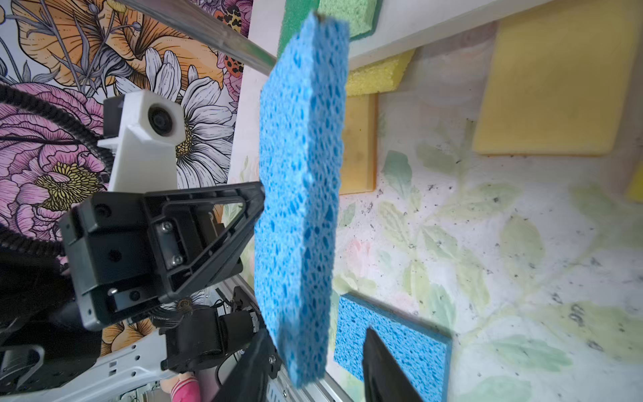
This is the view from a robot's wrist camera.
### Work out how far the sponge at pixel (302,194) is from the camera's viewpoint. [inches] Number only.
3.1

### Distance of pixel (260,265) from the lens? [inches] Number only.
5.4

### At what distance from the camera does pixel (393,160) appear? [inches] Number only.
9.9

